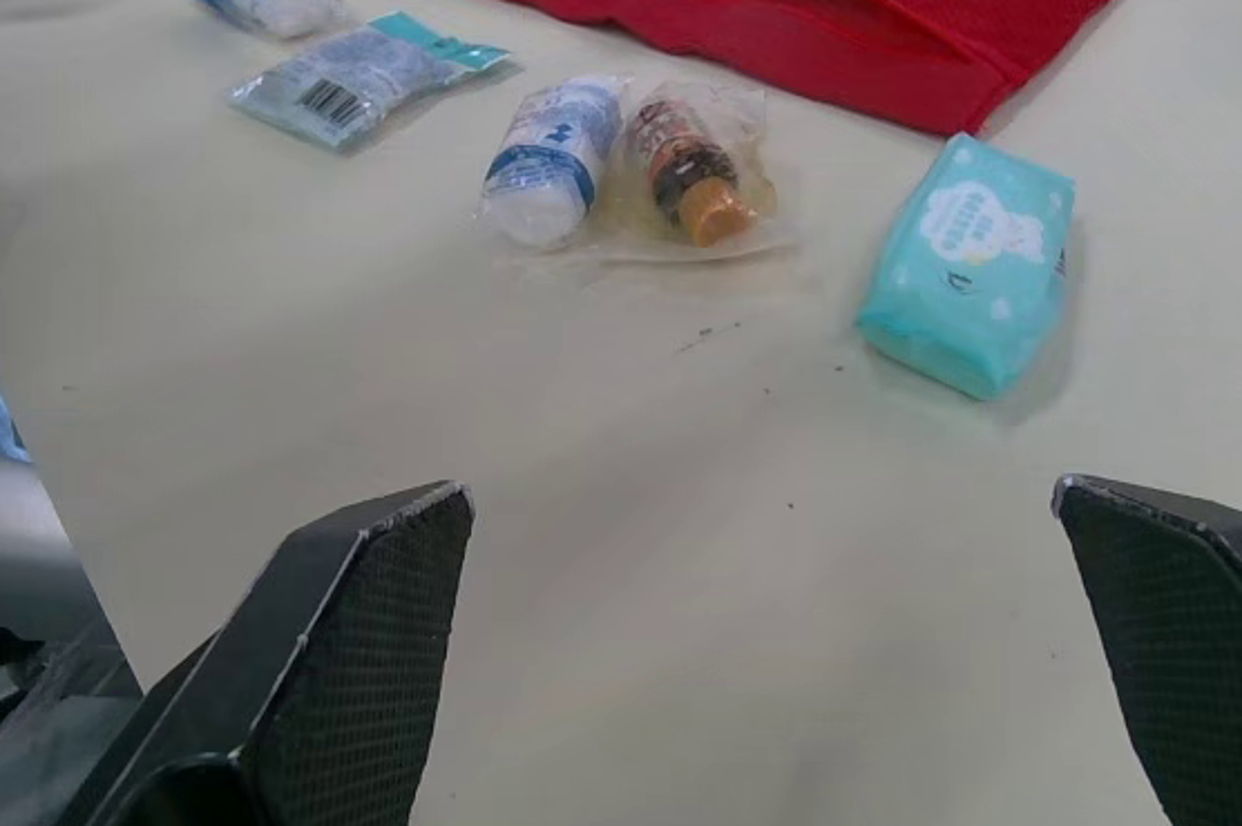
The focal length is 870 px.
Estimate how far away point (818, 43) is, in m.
0.340
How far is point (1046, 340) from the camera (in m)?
0.232
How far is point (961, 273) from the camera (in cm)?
21.7
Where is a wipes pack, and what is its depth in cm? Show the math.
Location: (972, 264)
Opposite edges: (890, 234), (1061, 304)
Size in pixels = sqrt((1061 - 890)**2 + (304 - 234)**2) = 185 px
Actual size ~ 4.9 cm
Distance from the camera = focal length * actual size / size in pixels = 870 * 4.9 / 185 = 23.0 cm
